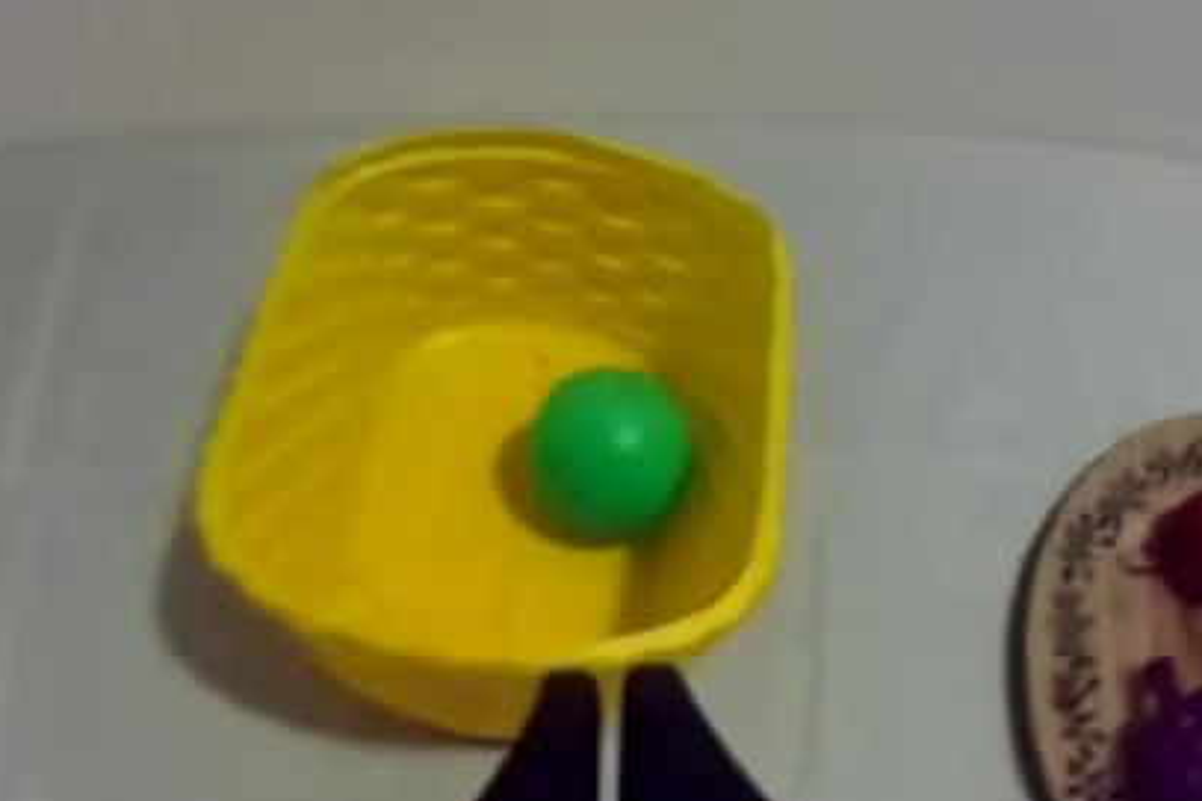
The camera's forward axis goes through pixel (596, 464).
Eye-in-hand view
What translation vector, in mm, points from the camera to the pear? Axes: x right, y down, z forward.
(6, -5, 451)
